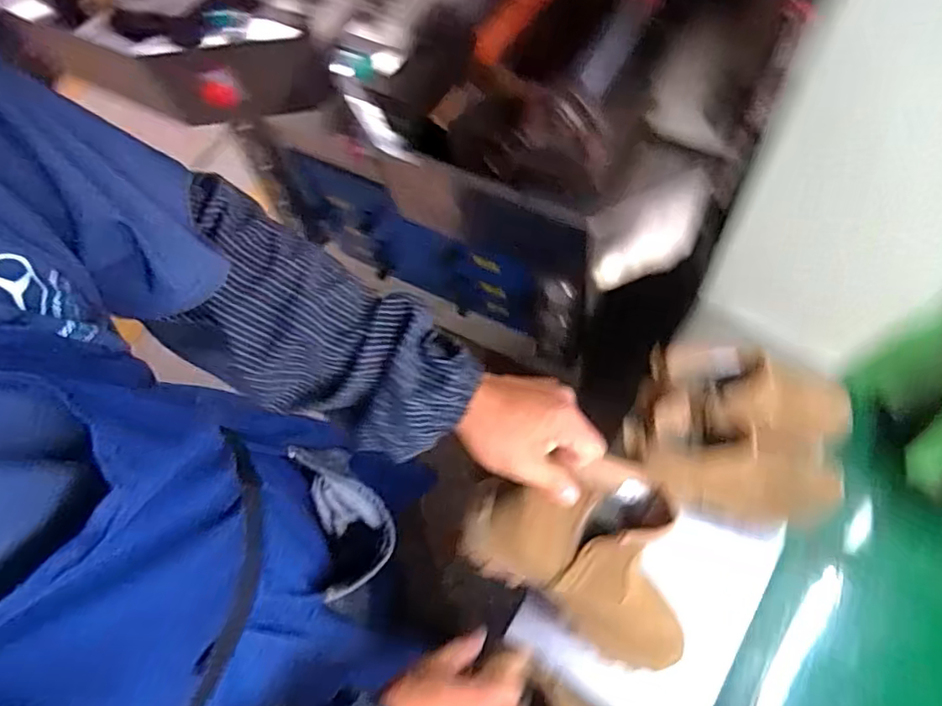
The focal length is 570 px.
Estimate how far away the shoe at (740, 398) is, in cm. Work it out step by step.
Edges: (653, 398), (850, 400)
True span parallel to the image plane: about 23.1 cm
Apparent span = sqrt((850 - 653)^2 + (400 - 398)^2) = 197 px
Depth = focal length * true span / apparent span = 570 * 23.1 / 197 = 66.8 cm
